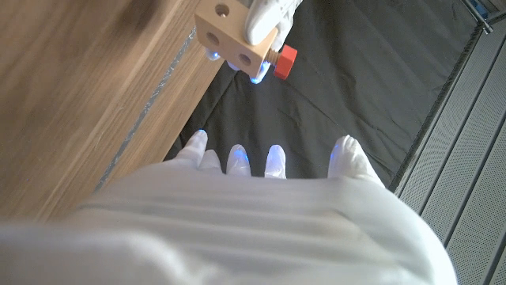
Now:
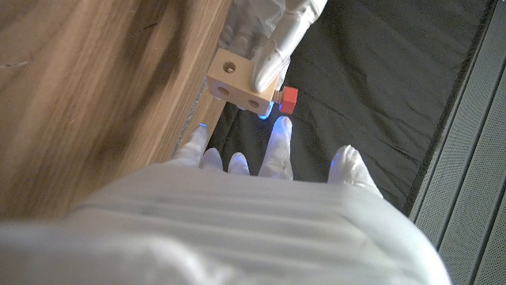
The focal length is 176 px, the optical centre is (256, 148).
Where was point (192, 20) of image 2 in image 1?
out of view
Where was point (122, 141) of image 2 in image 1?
[58, 83]
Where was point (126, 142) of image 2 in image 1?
[65, 86]
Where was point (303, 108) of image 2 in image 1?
[290, 104]
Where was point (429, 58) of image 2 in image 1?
[415, 76]
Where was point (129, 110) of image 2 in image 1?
[69, 44]
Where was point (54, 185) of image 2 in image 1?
out of view
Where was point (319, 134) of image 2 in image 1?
[303, 133]
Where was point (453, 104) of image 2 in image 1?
[430, 124]
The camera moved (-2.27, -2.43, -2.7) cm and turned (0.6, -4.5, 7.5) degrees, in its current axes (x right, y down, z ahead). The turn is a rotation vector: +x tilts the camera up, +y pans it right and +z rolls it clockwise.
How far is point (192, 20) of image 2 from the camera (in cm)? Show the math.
Match in image 1: out of view, so can't triangulate
Depth by eye ≈ 25.0 cm
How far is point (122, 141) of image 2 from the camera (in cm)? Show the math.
Match in image 1: (58, 83)
Lens distortion: small, but non-square pixels can throw off triangulation
Depth by eye ≈ 21.7 cm
